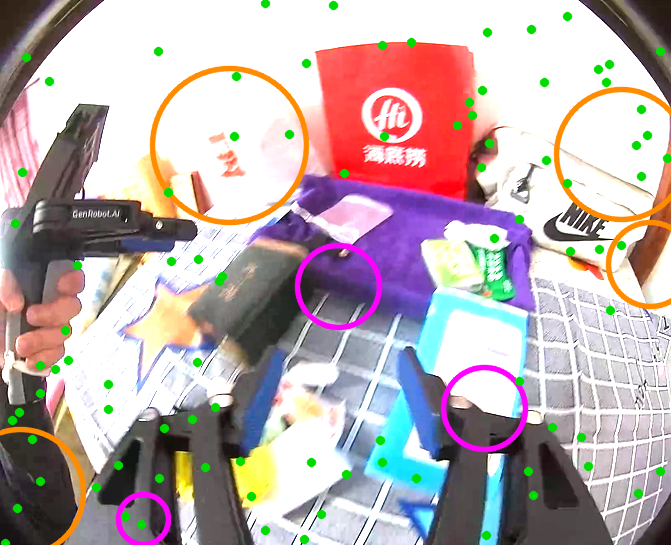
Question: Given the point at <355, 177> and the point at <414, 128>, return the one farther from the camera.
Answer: My answer is the point at <355, 177>.

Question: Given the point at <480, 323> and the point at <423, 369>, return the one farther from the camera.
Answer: The more distant is the point at <480, 323>.

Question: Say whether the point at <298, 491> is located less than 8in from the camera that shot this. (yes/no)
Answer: Yes

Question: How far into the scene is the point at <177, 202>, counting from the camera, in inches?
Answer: The camera is 30.4in from the point at <177, 202>.

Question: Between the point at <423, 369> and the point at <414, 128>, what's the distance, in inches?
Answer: The distance is about 13.3in.

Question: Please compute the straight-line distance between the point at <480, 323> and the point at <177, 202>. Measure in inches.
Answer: 38.6in or so.

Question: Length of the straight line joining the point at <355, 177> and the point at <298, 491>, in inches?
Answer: It comes to 17.0in.

